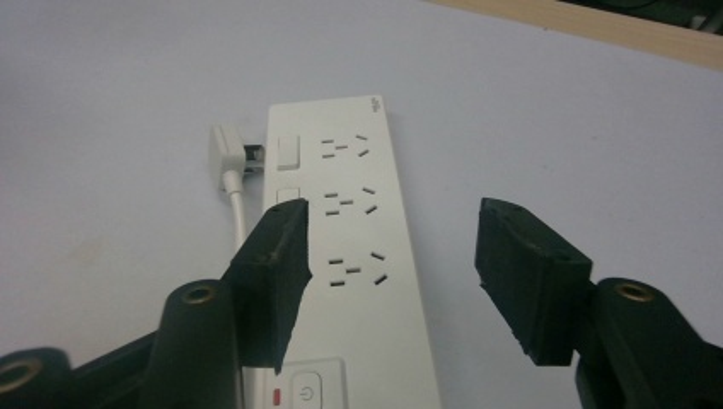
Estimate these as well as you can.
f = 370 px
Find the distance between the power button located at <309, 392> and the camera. Approximately 16.9 cm
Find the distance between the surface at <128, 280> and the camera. Approximately 22.7 cm
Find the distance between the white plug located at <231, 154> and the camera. Approximately 23.9 cm
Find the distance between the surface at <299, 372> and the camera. Approximately 17.4 cm
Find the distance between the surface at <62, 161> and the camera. Approximately 28.3 cm
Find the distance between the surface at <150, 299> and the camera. Approximately 22.1 cm
